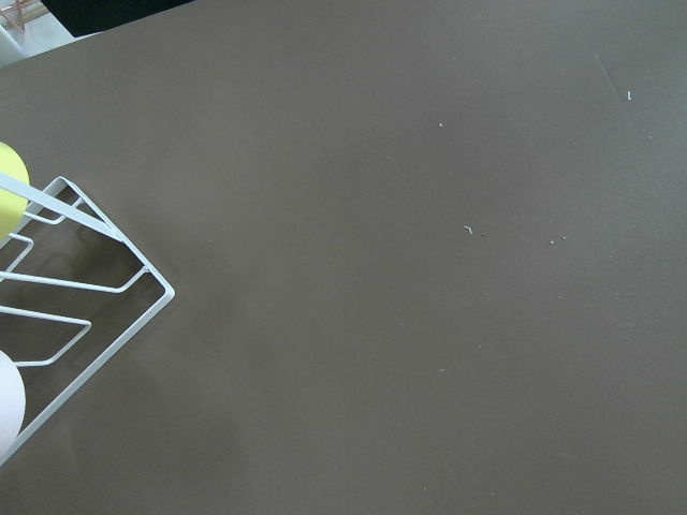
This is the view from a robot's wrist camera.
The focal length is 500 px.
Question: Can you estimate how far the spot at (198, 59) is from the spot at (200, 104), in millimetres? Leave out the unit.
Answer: 41

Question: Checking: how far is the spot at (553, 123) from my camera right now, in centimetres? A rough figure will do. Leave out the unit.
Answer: 39

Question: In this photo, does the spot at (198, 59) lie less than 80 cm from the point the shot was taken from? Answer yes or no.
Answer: Yes.

